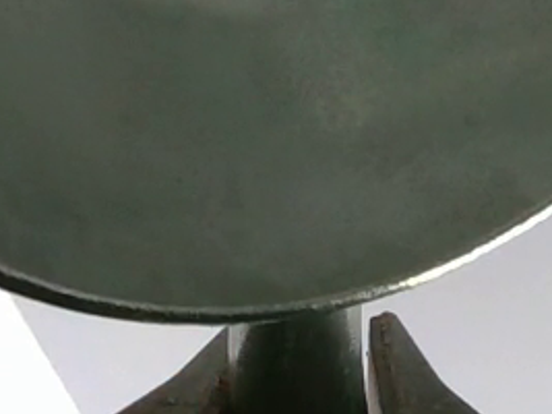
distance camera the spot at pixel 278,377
10.7cm
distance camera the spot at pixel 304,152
11.1cm
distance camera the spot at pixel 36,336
85.0cm
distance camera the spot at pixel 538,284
59.1cm
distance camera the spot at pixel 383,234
10.4cm
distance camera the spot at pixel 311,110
11.5cm
